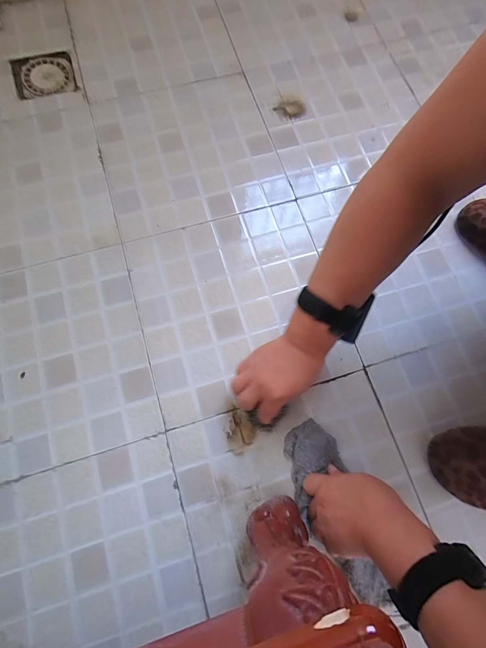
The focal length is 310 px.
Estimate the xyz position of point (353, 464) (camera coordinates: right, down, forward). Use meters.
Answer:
(0.151, 0.193, 0.426)

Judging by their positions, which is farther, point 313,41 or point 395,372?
point 313,41

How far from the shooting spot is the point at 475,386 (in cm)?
46.1

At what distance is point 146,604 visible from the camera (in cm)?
36.8

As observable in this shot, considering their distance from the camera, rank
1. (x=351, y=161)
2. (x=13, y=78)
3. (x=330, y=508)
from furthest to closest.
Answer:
(x=13, y=78) → (x=351, y=161) → (x=330, y=508)

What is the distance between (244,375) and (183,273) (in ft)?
0.658

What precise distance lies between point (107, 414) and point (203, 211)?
34.9cm

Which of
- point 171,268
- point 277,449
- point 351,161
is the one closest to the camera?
point 277,449

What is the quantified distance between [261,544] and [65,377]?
332mm

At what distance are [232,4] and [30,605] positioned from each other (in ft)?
3.499

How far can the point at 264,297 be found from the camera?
0.476 meters

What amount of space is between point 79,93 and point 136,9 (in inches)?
7.83

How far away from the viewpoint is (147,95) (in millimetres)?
583

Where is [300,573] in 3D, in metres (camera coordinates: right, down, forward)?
(0.040, 0.176, 0.218)

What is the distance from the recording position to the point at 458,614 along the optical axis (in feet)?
0.733

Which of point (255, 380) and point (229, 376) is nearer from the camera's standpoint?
point (255, 380)

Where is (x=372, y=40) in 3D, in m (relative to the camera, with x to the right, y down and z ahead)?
(0.263, -0.577, 0.625)

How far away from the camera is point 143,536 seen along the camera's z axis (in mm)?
387

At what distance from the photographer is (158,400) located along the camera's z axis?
1.414 feet

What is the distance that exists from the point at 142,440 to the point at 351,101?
2.299ft

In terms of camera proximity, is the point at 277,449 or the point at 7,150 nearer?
the point at 277,449

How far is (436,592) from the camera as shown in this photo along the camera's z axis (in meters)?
0.241

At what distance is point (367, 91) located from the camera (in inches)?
23.37
